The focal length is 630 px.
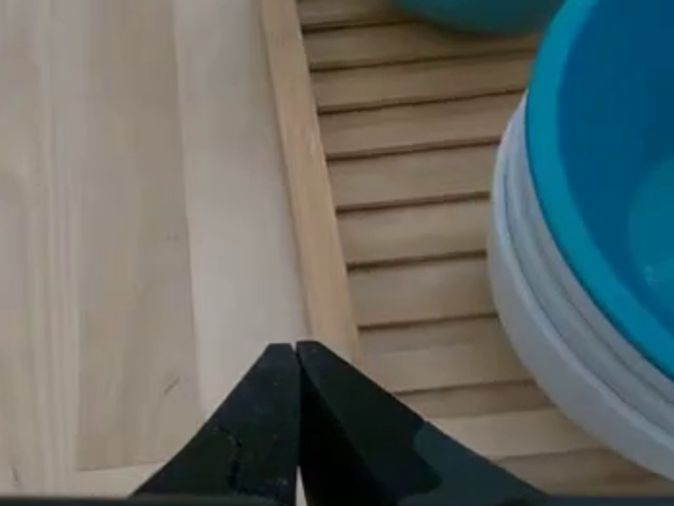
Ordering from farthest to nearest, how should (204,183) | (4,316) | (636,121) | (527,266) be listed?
1. (204,183)
2. (4,316)
3. (636,121)
4. (527,266)

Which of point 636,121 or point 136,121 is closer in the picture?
point 636,121

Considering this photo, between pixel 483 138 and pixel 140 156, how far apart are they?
15.4cm

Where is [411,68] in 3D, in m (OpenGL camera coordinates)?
(0.033, 0.087, -0.306)

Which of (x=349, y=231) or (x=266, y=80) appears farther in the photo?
(x=266, y=80)

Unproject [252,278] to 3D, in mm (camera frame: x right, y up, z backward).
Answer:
(-35, -10, -255)

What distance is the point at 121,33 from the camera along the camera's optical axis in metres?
0.314

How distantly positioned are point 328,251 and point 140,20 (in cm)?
17.1

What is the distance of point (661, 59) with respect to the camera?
0.691 ft

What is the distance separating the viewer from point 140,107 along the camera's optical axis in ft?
0.961

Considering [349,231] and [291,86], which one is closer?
[349,231]

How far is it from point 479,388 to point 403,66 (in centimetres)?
15.5

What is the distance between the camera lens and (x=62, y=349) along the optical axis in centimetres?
23.4

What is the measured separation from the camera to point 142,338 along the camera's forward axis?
0.786 feet

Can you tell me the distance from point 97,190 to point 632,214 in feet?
0.687

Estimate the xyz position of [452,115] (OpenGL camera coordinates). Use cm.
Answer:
(5.0, 6.2, -29.5)

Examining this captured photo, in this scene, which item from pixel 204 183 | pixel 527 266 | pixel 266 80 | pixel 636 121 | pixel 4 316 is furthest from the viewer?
pixel 266 80

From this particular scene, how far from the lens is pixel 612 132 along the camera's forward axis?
21.1 cm

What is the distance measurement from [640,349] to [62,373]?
19.3 cm

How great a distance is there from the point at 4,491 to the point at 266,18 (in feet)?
0.797

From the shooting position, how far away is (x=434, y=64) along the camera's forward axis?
0.308 m

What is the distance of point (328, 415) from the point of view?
8.0cm

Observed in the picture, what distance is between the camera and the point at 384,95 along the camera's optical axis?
0.295m
